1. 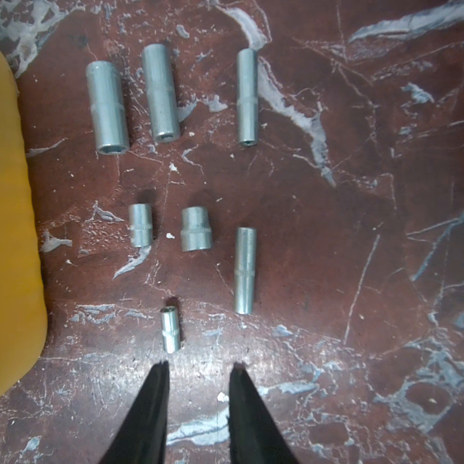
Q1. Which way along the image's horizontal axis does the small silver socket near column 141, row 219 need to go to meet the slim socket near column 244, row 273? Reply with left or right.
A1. right

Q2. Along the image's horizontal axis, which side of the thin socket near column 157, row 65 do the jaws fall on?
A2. right

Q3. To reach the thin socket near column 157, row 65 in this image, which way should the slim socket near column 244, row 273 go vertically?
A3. up

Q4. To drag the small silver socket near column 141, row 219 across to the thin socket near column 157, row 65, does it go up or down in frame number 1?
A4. up

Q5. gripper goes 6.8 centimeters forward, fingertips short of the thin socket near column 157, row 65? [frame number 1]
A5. yep

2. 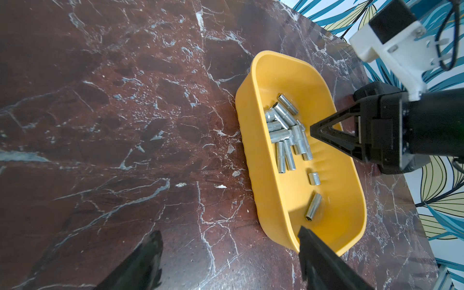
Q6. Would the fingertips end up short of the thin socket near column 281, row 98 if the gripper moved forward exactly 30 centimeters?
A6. nope

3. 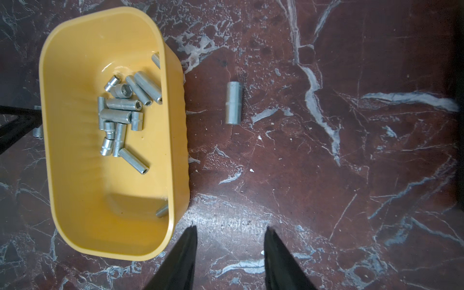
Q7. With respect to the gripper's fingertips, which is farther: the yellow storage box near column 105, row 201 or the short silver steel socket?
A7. yellow storage box

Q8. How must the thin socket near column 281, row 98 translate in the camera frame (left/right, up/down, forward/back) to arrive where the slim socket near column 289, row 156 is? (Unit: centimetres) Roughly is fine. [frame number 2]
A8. right: 0; down: 10; back: 3

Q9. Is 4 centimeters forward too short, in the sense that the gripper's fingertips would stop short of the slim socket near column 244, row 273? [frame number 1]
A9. yep

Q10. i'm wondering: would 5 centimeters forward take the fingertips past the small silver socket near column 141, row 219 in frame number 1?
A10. nope

